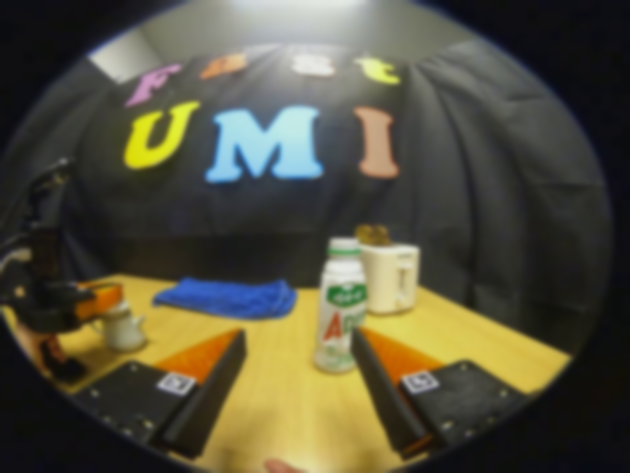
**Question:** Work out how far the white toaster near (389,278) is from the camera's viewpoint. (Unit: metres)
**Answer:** 0.394

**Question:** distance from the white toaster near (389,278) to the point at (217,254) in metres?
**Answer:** 0.469

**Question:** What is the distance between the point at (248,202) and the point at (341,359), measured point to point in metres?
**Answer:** 0.497

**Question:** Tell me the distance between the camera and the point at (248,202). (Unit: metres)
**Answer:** 0.561

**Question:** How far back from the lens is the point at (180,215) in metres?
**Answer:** 0.534

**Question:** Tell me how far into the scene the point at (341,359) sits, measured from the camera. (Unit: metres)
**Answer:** 0.217

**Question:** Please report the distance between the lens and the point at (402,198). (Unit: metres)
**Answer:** 0.641

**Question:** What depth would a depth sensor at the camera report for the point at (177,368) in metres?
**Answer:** 0.070

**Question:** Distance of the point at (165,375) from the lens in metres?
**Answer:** 0.055

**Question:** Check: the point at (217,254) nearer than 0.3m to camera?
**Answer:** No

